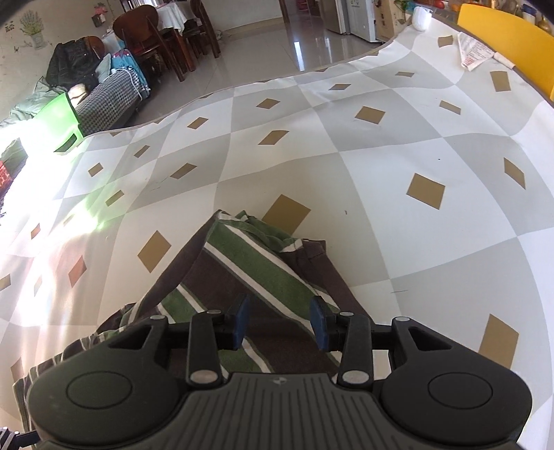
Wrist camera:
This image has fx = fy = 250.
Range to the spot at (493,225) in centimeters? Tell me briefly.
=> About 21.0 cm from the camera.
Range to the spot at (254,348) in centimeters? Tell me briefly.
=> About 18.4 cm from the camera.
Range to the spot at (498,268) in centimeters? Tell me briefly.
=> About 18.5 cm from the camera.
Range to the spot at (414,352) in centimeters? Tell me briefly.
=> About 6.3 cm from the camera.
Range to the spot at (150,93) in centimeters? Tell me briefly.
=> About 175.2 cm from the camera.
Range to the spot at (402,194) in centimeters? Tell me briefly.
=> About 26.4 cm from the camera.
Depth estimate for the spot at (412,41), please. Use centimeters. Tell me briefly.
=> I'd estimate 45.7 cm.
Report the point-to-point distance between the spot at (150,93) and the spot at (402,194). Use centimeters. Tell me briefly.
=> Around 228.3 cm, point to point.
